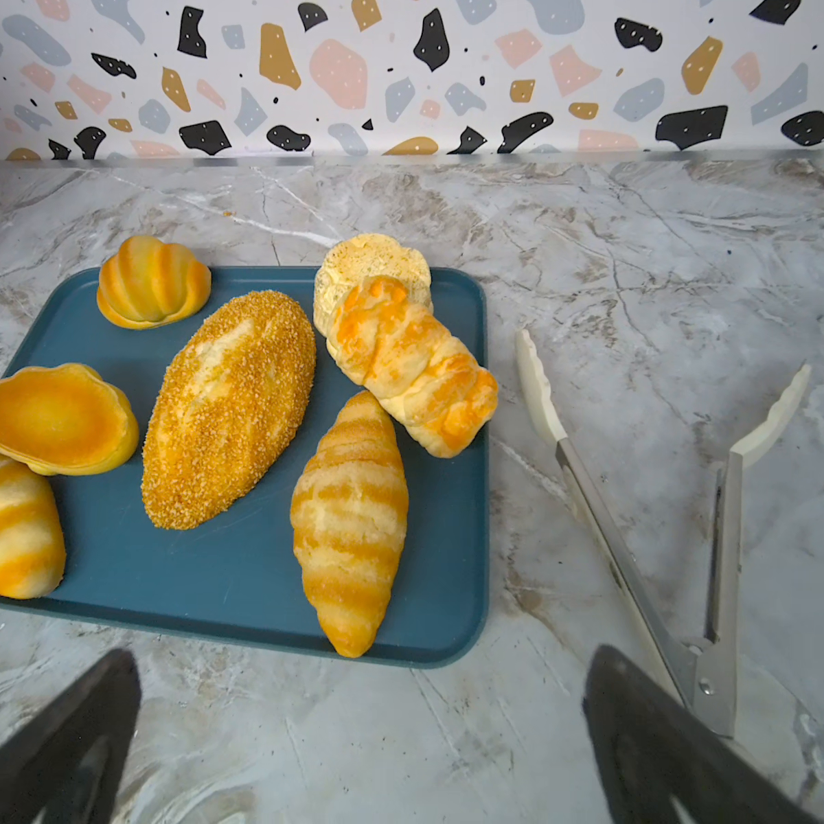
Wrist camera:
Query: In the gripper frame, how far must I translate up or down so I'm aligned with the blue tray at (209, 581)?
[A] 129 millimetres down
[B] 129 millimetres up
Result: A
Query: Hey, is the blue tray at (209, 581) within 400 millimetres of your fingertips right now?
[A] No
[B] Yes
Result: B
